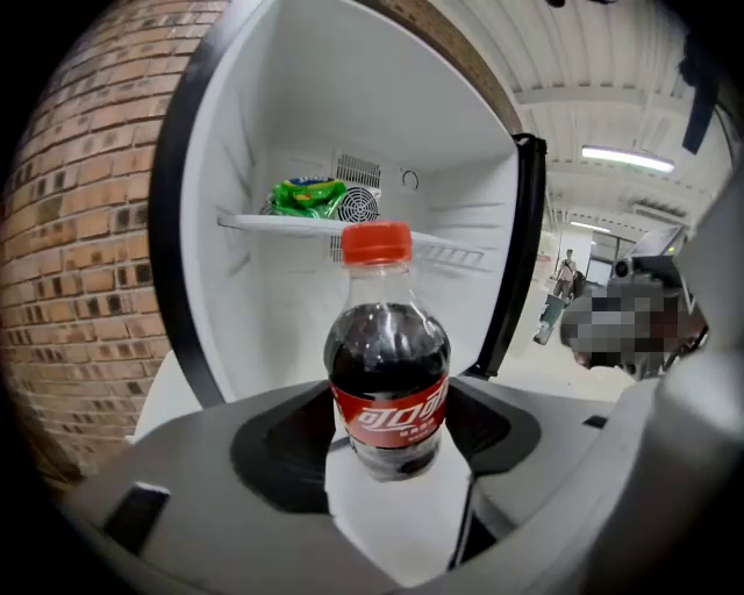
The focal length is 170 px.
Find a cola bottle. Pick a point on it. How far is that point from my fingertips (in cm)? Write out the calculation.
Where the fingertips would meet: pixel (396, 373), depth ≈ 11.0 cm
Cola bottle: pixel (386, 356), depth ≈ 7.3 cm
Forward = object depth - fingertip depth = 7.3 - 11.0 = -3.7 cm
Right of the fingertips ≈ -0.7 cm
Down from the fingertips ≈ -2.6 cm
Total distance = √(forward² + right² + down²) = √((-3.7)² + (-0.7)² + (-2.6)²) = 4.6 cm
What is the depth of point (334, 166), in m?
0.252
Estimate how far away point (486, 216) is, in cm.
27.6
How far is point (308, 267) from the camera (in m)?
0.288
